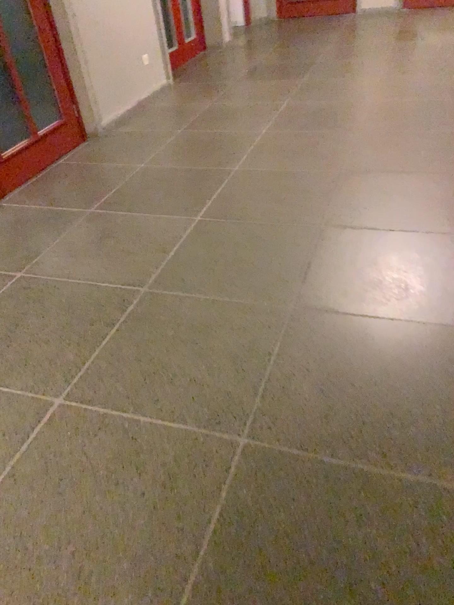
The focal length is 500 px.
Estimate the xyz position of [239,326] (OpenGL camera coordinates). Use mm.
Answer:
(52, -121, -2002)

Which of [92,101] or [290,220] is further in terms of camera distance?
[92,101]

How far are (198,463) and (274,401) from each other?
0.33m

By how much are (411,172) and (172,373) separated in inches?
78.2

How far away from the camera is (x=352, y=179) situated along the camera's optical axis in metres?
2.95

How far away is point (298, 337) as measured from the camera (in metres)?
1.91

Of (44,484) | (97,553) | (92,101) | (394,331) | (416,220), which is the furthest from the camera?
(92,101)

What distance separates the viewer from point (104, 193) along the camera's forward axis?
3.19 metres

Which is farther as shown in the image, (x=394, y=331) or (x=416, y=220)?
(x=416, y=220)

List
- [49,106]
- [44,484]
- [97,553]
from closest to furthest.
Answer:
[97,553] < [44,484] < [49,106]

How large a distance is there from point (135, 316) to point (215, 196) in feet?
3.73

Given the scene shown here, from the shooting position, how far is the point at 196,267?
2381mm

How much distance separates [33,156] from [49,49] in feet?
2.57

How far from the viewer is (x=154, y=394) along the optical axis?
1765 millimetres

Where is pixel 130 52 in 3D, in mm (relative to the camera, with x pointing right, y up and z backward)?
(-863, 2198, -4508)

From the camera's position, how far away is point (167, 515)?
54.8 inches

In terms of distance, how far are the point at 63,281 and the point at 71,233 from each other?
0.49m

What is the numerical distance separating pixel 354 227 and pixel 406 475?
141cm

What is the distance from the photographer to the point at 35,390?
6.06 ft

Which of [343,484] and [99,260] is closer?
[343,484]

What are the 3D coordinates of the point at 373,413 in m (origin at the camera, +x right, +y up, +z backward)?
(0.47, -0.37, -1.59)

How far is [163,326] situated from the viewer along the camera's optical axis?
2.06 meters

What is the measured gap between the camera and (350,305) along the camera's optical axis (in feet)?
6.67
